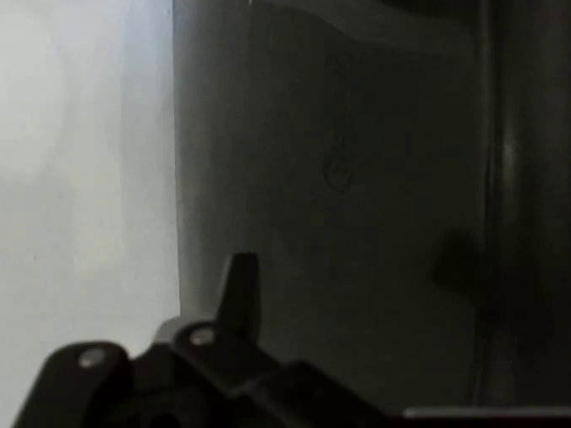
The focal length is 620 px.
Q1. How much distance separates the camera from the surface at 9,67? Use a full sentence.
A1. The distance between the lens and the surface at 9,67 is 36.6 centimetres.

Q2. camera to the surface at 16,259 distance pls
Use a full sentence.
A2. Looking through the camera, the surface at 16,259 is about 35.8 centimetres away.

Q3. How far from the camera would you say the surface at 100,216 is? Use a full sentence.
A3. The distance from the camera to the surface at 100,216 is 38.9 centimetres.

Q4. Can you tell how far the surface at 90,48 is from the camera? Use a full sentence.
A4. The surface at 90,48 lies at roughly 39.4 centimetres from the camera.

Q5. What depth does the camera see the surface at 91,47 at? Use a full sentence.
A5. Along the camera's viewing axis, the surface at 91,47 is 39.4 centimetres out.

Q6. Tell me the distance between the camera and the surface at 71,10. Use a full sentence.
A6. The camera is separated from the surface at 71,10 by 38.9 centimetres.

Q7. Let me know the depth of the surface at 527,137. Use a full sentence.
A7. The range from the camera to the surface at 527,137 is 13.9 centimetres.

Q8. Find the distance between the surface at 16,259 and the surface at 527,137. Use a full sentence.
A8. A string stretched from the surface at 16,259 to the surface at 527,137 would measure 30.4 centimetres.

